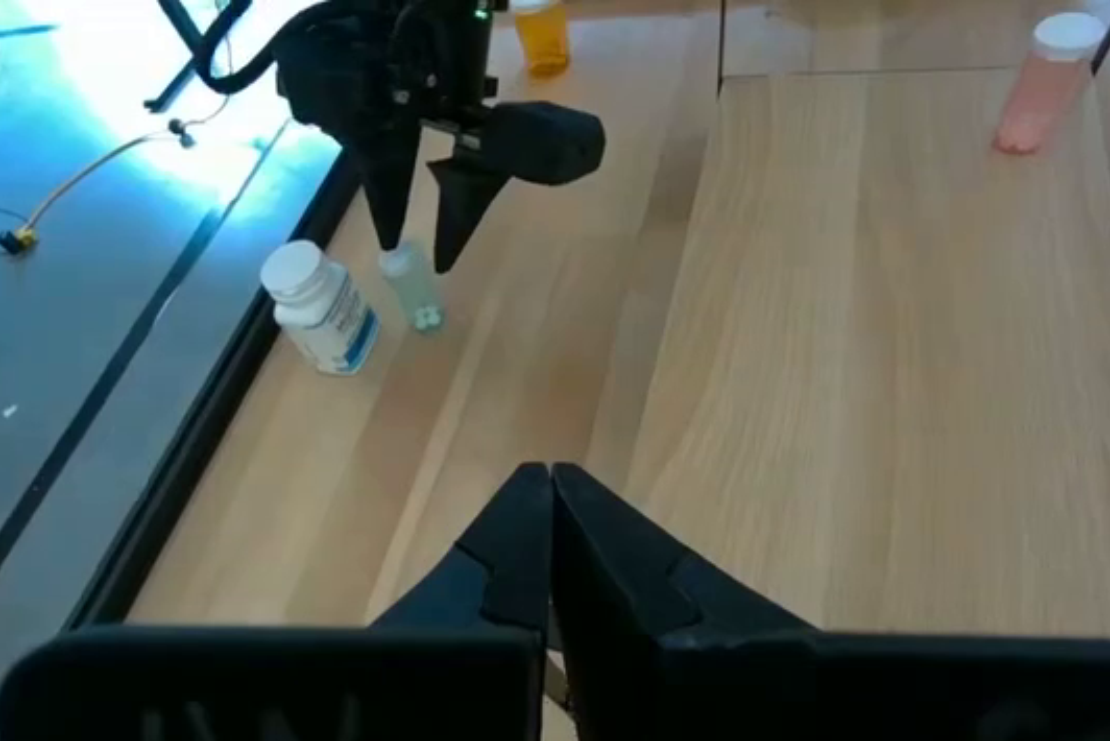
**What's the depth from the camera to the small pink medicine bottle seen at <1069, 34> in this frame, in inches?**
about 12.2 inches

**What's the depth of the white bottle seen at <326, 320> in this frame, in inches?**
about 16.1 inches

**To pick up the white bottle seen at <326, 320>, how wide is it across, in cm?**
about 5.0 centimetres

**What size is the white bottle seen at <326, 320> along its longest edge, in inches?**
about 3.5 inches

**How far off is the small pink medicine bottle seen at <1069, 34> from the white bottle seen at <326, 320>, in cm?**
about 40.0 centimetres

